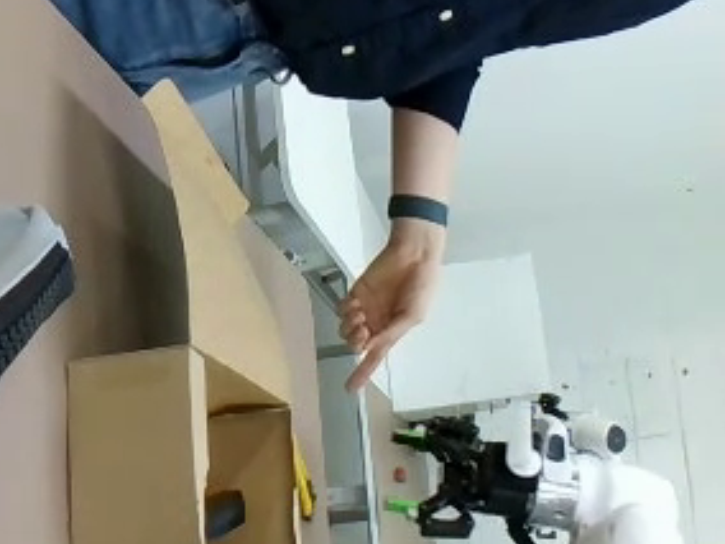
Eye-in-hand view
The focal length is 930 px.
From the lens, the point at column 432, row 371 is about 8.1 feet away.
From the viewpoint of this photo, the point at column 192, row 514 is 1.7 feet away.
Looking at the point at column 182, row 320 and the point at column 621, row 266, the camera sits closer to the point at column 182, row 320.
In this image, the depth of the point at column 37, row 522 is roughly 1.6 feet.
In camera coordinates, the point at column 396, row 420 has a depth of 8.1 feet.
The depth of the point at column 310, row 128 is 4.8 feet.
The actual distance between the point at column 396, row 420 and the point at column 432, row 371 is close to 0.5 feet.
